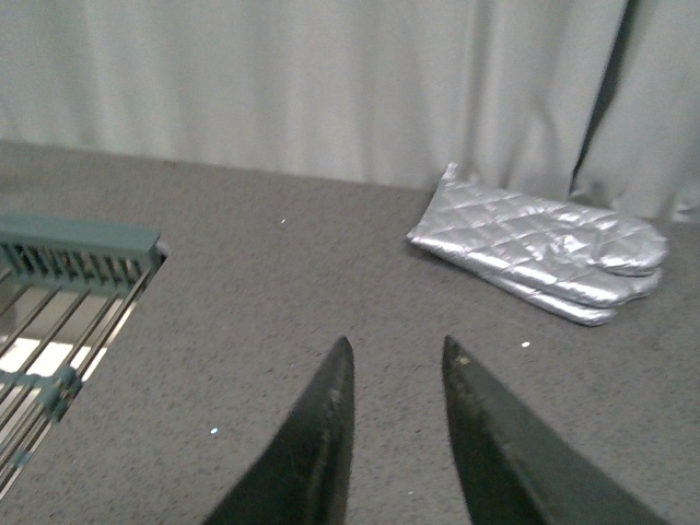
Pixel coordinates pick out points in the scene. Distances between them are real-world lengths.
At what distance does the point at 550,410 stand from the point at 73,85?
0.68 meters

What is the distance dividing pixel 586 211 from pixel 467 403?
51.3 cm

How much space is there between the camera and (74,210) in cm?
52.4

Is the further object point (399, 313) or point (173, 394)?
point (399, 313)

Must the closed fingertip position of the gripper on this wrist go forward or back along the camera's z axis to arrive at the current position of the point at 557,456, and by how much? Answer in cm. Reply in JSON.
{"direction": "back", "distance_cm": 3.8}

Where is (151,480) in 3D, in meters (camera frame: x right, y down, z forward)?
(-0.136, 0.146, 0.297)

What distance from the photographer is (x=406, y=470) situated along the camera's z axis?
31.1cm

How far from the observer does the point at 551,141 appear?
0.53 m

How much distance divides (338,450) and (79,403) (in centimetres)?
35.0

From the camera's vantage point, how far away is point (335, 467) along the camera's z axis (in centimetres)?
6.7

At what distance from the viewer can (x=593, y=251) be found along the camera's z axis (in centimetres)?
46.6

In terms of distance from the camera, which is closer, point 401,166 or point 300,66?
point 300,66

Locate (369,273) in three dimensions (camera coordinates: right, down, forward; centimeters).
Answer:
(2.1, 0.5, 46.9)

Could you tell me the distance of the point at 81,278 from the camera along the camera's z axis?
1.559 feet

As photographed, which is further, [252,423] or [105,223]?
[105,223]

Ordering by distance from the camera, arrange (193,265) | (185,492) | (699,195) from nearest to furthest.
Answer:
(185,492) < (193,265) < (699,195)

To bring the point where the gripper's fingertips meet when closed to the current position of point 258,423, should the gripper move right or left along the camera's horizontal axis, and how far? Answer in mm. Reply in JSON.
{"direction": "left", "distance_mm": 80}

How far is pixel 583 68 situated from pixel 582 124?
67mm

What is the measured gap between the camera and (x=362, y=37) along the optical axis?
0.50 m

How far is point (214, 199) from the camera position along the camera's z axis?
55.5 cm

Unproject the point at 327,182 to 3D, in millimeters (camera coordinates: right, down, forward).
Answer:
(-31, -120, 606)

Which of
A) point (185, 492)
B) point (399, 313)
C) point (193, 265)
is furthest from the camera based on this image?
point (193, 265)

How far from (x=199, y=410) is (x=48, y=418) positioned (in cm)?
12.7

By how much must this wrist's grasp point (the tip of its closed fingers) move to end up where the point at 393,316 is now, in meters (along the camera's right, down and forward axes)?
(0.032, 0.028, 0.324)

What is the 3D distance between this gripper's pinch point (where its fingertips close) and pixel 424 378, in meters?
0.29

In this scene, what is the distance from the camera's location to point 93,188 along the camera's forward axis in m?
0.56

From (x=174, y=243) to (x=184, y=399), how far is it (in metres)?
0.21
